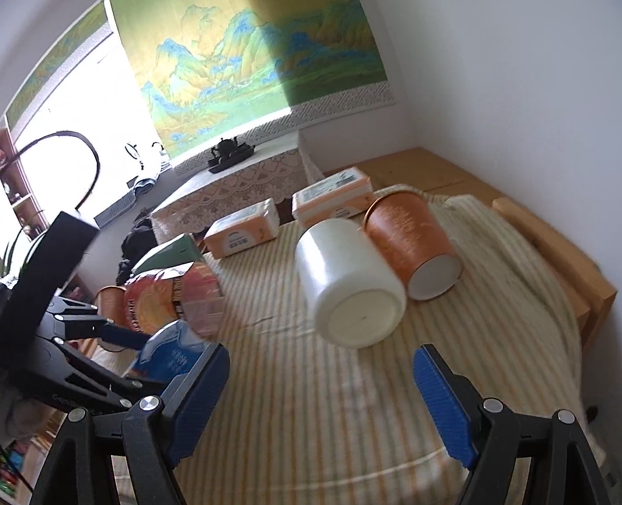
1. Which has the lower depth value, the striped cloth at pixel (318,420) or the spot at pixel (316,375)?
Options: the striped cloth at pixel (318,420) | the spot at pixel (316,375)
the striped cloth at pixel (318,420)
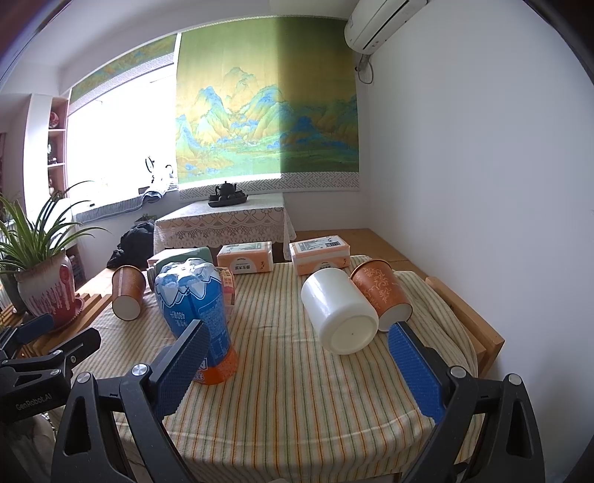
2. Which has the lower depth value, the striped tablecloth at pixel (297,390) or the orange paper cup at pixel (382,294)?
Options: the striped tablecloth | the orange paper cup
the striped tablecloth
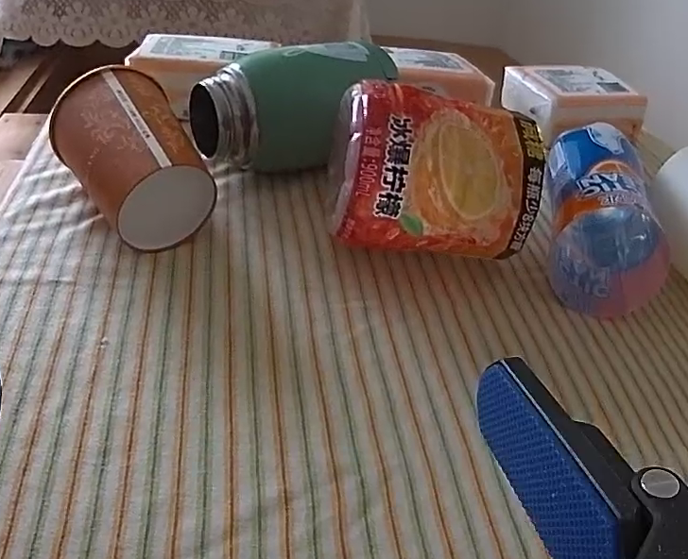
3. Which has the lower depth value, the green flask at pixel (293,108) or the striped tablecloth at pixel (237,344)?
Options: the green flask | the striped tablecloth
the striped tablecloth
